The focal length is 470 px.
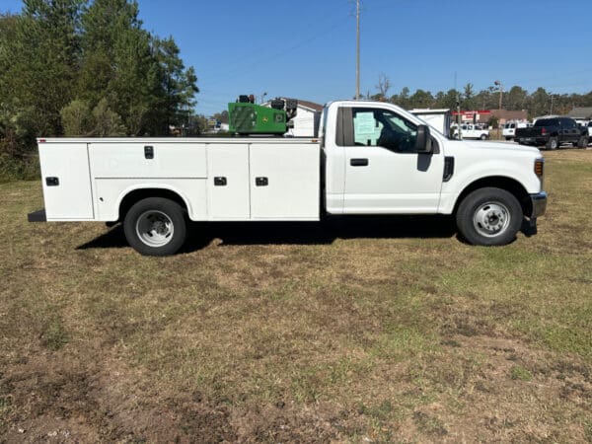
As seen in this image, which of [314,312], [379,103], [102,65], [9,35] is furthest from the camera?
[9,35]

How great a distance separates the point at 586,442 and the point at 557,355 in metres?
1.07

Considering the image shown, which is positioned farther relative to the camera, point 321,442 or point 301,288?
point 301,288

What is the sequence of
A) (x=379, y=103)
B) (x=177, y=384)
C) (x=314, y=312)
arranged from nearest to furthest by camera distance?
1. (x=177, y=384)
2. (x=314, y=312)
3. (x=379, y=103)

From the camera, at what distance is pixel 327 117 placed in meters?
6.50

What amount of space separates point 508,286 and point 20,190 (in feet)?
43.2

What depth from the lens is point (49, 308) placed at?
4.79 meters

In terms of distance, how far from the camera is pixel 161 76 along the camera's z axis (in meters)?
40.4

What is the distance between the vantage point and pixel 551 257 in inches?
245

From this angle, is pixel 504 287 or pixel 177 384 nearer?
pixel 177 384

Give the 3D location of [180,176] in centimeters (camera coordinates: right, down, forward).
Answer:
(-149, -59, 611)

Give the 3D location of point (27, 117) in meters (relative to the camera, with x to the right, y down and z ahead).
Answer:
(-10.39, -4.02, 18.33)

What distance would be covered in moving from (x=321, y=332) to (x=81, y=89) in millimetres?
27459

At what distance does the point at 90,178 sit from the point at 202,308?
258cm

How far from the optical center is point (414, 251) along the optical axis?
6617mm

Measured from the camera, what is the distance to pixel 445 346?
153 inches

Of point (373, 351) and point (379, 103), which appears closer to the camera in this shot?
point (373, 351)

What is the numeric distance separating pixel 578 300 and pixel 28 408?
193 inches

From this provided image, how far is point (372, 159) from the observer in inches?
248

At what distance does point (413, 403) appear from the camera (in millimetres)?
3141

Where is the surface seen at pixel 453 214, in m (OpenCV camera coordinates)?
(2.52, -0.12, 7.59)

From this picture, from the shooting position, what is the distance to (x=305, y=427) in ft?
9.55

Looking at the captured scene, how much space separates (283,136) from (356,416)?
14.6 feet
